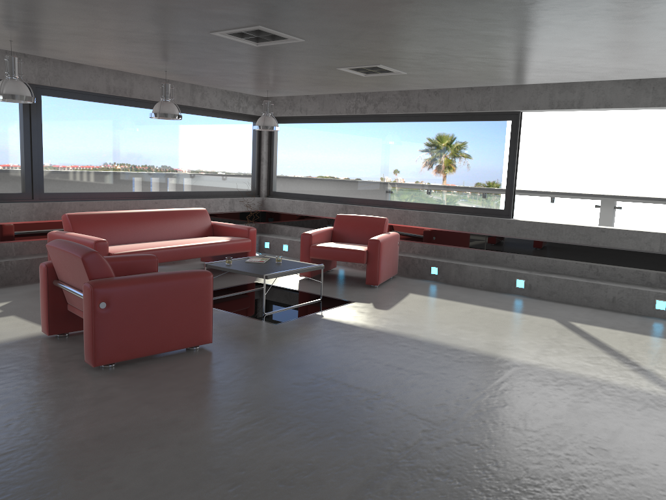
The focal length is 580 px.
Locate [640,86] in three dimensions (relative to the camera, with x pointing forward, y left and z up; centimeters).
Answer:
(701, -374, 199)

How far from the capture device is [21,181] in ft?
24.3

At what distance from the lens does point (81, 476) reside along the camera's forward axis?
288 centimetres

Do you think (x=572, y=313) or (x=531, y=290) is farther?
(x=531, y=290)

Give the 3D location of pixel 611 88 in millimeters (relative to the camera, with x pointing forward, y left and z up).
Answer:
(7204, -3481, 2011)

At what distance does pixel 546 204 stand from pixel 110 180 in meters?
7.23

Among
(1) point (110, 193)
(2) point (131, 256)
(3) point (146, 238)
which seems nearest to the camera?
(2) point (131, 256)

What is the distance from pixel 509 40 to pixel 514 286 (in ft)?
13.0

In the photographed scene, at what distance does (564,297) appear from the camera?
7390 mm

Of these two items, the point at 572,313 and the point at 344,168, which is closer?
the point at 572,313

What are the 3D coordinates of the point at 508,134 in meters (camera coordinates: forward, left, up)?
(8.20, -2.50, 1.64)

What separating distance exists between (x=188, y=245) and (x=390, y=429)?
4604 millimetres

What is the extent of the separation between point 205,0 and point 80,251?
2054mm

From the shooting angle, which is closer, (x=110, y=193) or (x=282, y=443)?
(x=282, y=443)

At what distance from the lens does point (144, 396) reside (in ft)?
12.7

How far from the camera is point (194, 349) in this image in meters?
4.89

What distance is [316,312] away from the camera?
20.8 ft

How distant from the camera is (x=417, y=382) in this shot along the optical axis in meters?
4.36

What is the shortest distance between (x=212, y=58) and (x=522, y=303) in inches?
184

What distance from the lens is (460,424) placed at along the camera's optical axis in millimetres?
3666

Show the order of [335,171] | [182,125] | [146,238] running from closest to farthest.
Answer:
[146,238] < [182,125] < [335,171]

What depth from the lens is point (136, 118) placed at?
8.64m

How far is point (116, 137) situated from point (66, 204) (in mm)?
1303
